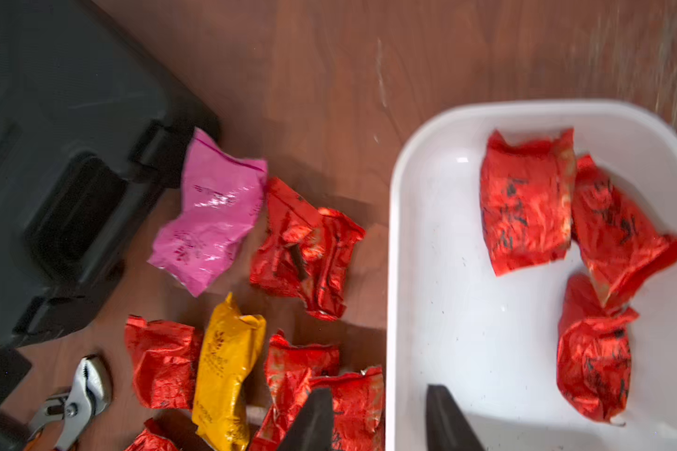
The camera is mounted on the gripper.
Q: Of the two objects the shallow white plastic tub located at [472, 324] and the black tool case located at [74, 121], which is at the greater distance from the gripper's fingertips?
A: the black tool case
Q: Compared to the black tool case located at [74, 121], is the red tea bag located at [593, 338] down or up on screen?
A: down
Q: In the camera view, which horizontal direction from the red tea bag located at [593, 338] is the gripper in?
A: left
